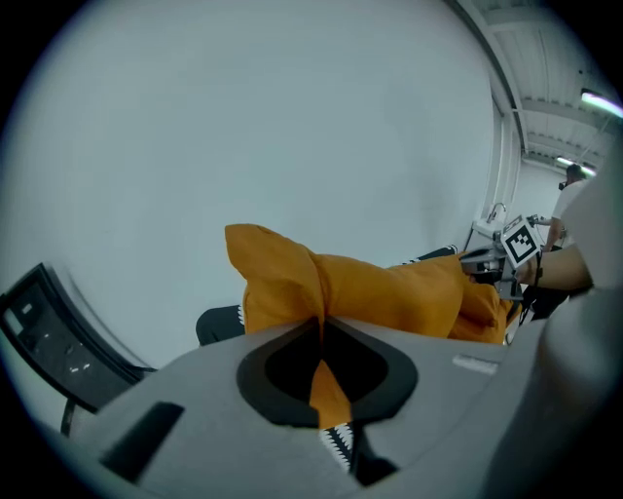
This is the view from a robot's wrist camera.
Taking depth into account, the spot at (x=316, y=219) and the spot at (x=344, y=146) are 24.7 cm apart.
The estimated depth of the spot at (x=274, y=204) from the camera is 41.2 cm.
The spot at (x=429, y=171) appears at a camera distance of 53.5 cm.
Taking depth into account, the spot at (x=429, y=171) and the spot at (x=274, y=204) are 70.0 cm apart.
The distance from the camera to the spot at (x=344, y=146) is 39.5 cm.
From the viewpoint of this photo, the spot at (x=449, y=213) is 72.1 cm away.
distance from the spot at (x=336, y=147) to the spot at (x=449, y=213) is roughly 84.9 cm
